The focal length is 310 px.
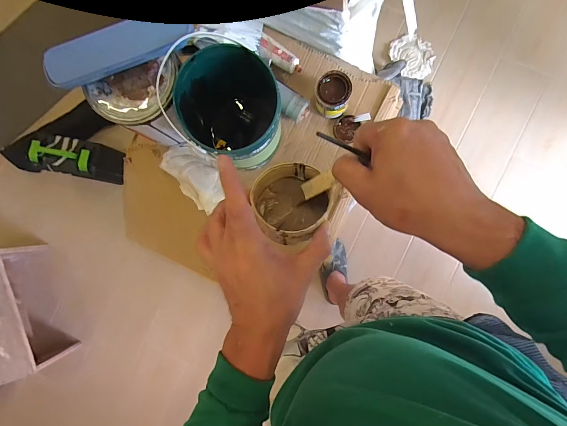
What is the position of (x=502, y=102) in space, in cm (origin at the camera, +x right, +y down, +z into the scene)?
(85.2, -43.1, 120.6)

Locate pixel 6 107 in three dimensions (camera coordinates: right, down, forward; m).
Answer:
(-1.141, -0.436, 1.272)

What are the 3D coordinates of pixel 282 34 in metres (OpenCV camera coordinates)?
(-0.002, -0.396, 0.686)

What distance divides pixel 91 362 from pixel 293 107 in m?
1.51

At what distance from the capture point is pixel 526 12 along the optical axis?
1.17m

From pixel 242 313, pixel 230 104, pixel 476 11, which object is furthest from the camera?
pixel 476 11

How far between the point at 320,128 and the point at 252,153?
0.718 feet

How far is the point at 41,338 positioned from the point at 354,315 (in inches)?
51.97

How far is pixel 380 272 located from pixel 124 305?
116.9 cm

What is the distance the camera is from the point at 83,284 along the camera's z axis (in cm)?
134.2

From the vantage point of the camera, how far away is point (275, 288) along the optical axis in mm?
284

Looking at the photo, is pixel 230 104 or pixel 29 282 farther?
pixel 29 282

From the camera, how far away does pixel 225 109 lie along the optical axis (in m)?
0.62

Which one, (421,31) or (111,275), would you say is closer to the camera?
(421,31)

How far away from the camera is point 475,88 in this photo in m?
1.21

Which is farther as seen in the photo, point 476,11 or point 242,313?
point 476,11

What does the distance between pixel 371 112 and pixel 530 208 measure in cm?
100.0

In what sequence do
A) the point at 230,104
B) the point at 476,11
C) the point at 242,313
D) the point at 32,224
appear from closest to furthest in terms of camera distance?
the point at 242,313 < the point at 230,104 < the point at 476,11 < the point at 32,224

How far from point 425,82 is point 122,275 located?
153.6 centimetres

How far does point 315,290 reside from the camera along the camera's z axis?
47.76 inches

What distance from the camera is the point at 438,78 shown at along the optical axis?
121.1cm

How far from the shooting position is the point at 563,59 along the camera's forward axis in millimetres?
1166

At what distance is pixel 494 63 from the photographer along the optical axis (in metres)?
1.20
